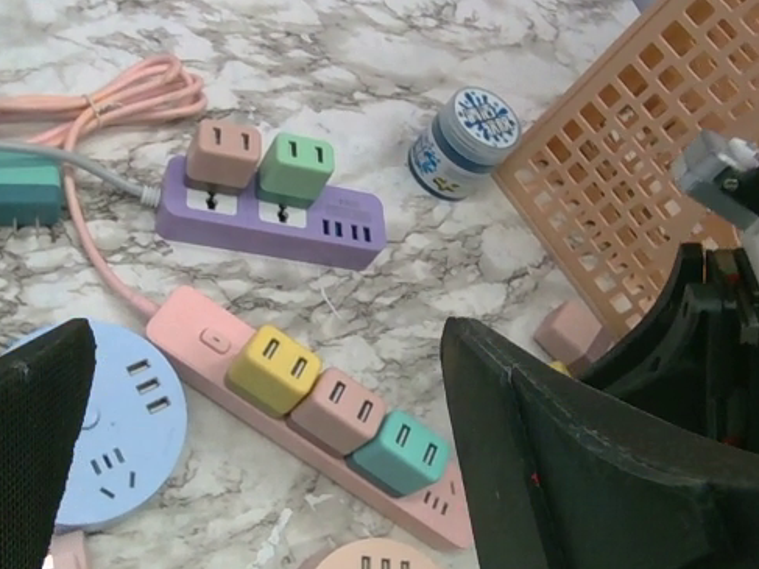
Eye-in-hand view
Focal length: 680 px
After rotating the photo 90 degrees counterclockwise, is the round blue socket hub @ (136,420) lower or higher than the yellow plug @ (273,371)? lower
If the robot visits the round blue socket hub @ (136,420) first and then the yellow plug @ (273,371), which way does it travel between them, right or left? right
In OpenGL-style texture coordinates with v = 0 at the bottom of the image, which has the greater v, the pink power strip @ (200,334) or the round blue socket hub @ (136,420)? the pink power strip
